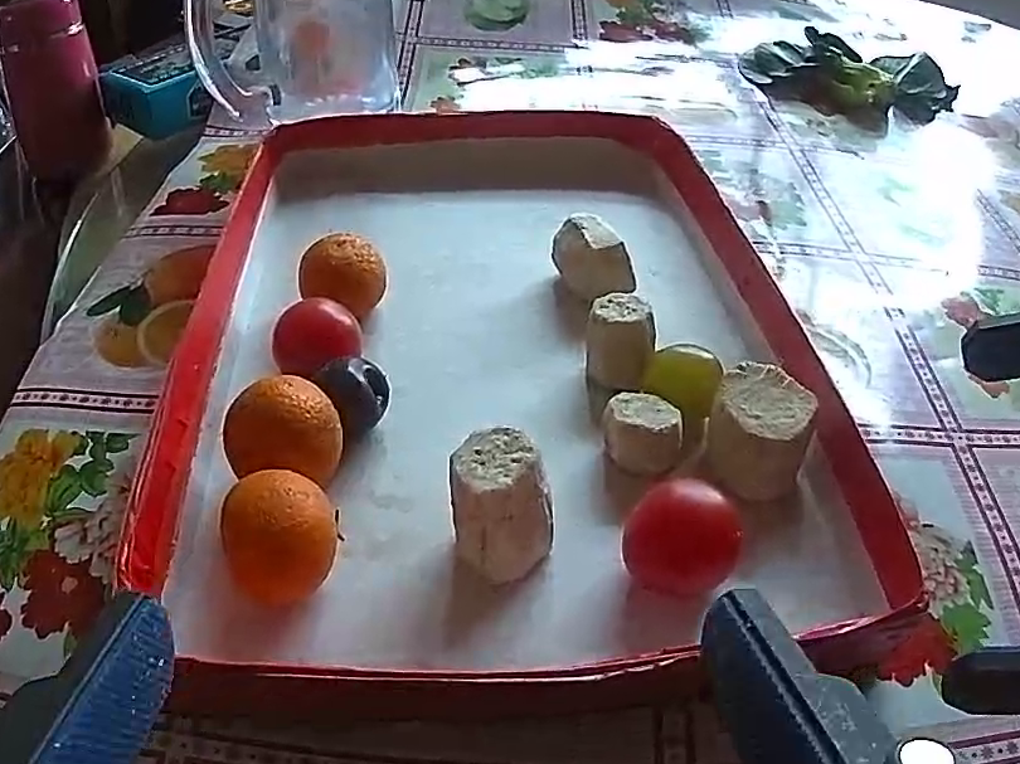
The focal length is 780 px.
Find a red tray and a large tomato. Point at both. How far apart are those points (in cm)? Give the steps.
Red tray: pixel (194, 433), depth ≈ 21.7 cm
Large tomato: pixel (683, 536), depth ≈ 17.1 cm
Difference across the image ≈ 12.9 cm
Depth difference = 21.7 - 17.1 = 4.6 cm
Total distance = sqrt(difference across the image^2 + depth difference^2) = sqrt(12.9^2 + 4.6^2) = 13.7 cm
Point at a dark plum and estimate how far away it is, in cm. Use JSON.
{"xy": [355, 392], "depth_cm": 21.8}
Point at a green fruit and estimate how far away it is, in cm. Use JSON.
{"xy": [683, 376], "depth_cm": 22.1}
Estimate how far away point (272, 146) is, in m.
0.337
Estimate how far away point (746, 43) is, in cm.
47.7
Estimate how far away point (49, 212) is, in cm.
42.2
